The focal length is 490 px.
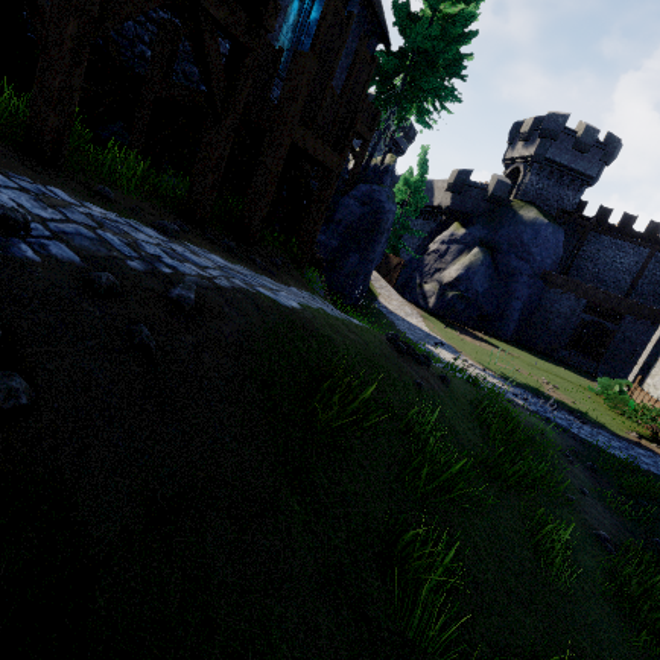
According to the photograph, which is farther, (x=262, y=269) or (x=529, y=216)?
(x=529, y=216)

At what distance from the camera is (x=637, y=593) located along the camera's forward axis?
280 inches

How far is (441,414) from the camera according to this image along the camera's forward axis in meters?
7.16

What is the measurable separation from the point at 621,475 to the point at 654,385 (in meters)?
18.1

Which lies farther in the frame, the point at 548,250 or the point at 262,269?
the point at 548,250

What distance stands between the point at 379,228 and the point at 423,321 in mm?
8054

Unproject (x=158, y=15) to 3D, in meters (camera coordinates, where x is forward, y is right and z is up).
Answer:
(13.05, -4.67, 8.49)

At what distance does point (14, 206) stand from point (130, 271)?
2.70ft

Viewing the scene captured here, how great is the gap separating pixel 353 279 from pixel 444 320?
1337cm

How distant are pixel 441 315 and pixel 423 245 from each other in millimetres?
8988

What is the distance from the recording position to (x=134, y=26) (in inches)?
490

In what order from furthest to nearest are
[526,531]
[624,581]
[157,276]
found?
[624,581] → [526,531] → [157,276]

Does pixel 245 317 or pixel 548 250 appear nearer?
pixel 245 317

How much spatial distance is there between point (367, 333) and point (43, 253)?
15.9ft

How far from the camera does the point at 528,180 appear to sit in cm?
4307

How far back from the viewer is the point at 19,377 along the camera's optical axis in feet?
6.03

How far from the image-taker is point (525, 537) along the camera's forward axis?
6.38 meters

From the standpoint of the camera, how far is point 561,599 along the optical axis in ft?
18.8

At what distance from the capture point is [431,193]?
49244mm

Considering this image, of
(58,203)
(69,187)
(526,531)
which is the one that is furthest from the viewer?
(526,531)

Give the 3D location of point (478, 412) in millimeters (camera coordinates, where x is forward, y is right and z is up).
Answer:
(9565, 2748, -1581)

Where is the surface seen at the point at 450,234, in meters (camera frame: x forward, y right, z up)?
(42.15, 9.74, 7.80)

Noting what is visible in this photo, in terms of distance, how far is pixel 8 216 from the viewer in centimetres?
257
